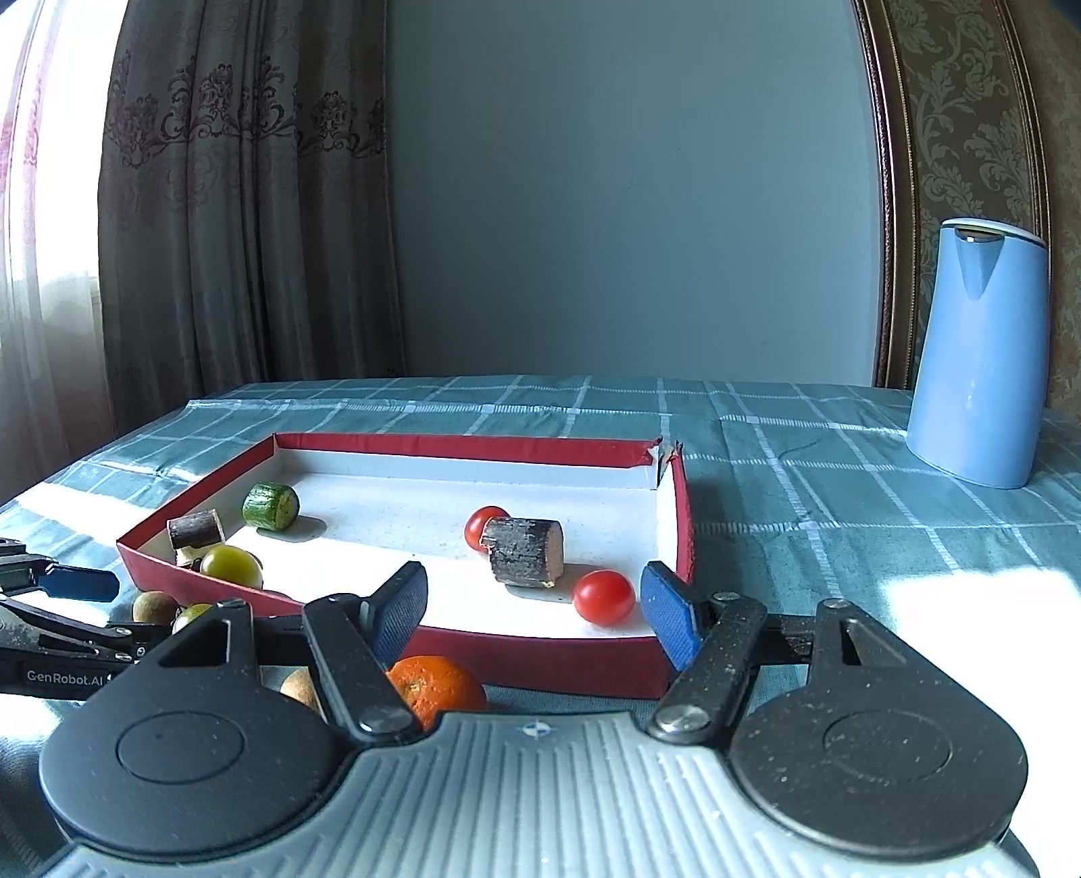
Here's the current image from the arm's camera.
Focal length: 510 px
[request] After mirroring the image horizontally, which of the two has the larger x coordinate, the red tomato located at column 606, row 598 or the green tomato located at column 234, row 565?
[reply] the green tomato
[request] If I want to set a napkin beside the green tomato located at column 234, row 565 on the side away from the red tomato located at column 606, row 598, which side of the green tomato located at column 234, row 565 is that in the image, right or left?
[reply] left
